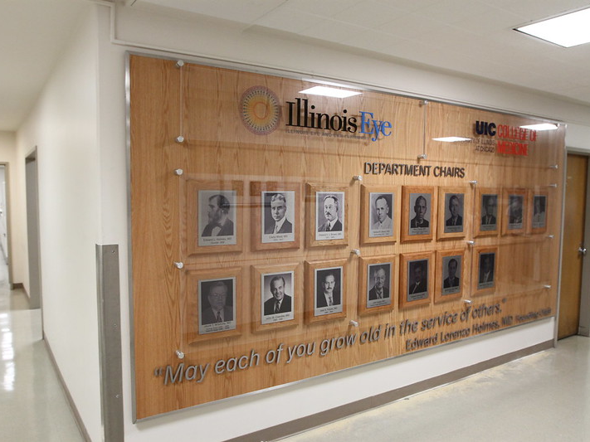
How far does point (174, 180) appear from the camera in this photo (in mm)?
2593

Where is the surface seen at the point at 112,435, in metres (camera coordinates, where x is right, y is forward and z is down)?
(-1.05, 2.50, 1.23)

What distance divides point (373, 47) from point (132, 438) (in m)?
3.03

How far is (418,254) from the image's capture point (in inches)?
147

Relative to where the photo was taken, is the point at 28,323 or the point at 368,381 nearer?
the point at 368,381

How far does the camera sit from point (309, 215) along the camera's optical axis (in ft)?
10.2

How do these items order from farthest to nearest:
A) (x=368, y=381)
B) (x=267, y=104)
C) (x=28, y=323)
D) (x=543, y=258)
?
(x=28, y=323), (x=543, y=258), (x=368, y=381), (x=267, y=104)

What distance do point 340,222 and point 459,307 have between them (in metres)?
1.65

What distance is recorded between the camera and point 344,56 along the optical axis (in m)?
3.27

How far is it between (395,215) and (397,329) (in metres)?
0.97

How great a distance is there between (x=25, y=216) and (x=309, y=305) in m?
5.42

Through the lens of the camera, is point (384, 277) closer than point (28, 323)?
Yes

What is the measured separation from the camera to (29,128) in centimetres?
564

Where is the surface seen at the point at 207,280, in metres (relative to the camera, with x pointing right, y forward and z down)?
(-0.55, 2.73, 0.38)

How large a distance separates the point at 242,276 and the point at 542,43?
263 centimetres

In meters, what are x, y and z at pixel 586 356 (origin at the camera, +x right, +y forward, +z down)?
(3.27, 4.87, 1.52)

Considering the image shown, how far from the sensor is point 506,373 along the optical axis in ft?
14.1

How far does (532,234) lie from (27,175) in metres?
6.48

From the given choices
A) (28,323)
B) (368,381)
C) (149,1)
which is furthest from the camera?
(28,323)

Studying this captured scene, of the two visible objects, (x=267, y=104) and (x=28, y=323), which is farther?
(x=28, y=323)

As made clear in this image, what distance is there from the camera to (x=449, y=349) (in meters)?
4.05

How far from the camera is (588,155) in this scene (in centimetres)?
545

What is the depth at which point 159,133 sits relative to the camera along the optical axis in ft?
8.31
